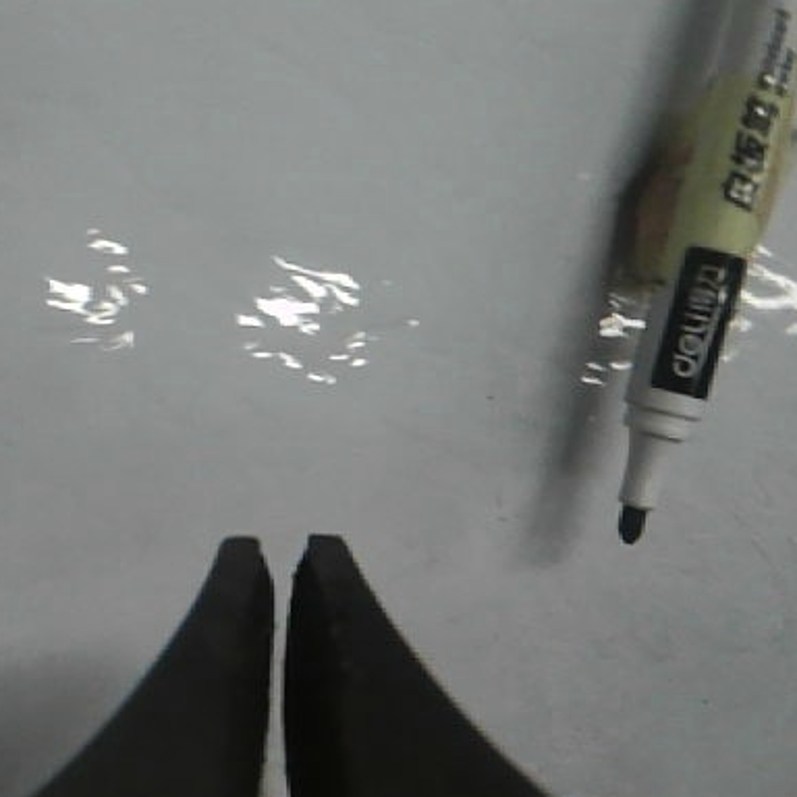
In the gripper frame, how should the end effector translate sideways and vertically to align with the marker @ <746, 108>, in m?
Move the gripper 0.091 metres to the right and 0.040 metres up.
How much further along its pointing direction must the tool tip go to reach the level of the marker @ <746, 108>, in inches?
4.1 inches forward.
